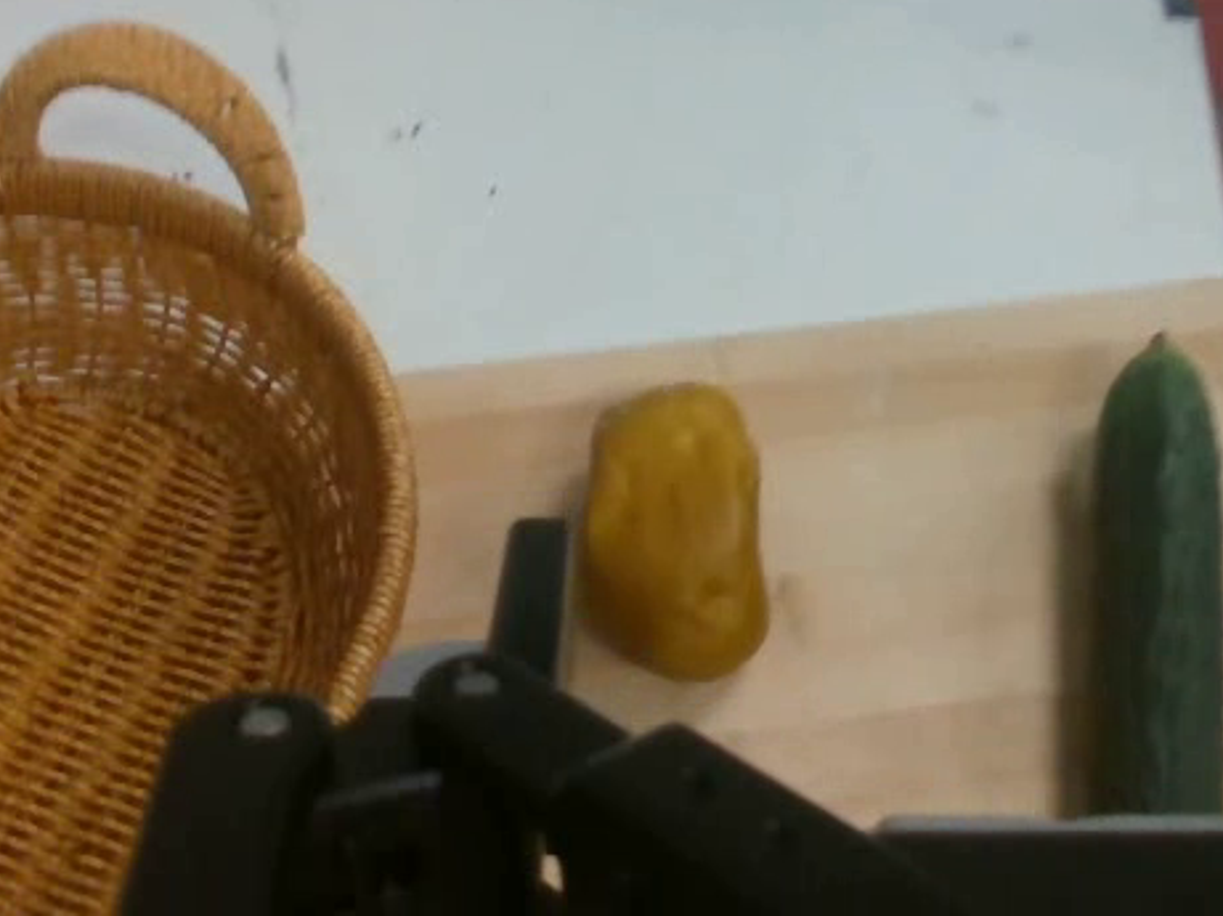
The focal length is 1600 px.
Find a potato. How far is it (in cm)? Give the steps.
Pixel: (677, 532)
Edge pixels: (659, 387), (676, 681)
Apparent size = sqrt((676 - 659)^2 + (681 - 387)^2) = 294 px
Real size ≈ 8.8 cm
Depth = focal length * real size / apparent size = 1600 * 8.8 / 294 = 47.9 cm
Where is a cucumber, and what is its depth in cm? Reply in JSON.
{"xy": [1158, 572], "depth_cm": 46.7}
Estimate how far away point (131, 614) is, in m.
0.490
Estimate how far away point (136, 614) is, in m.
0.490
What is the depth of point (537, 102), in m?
0.635
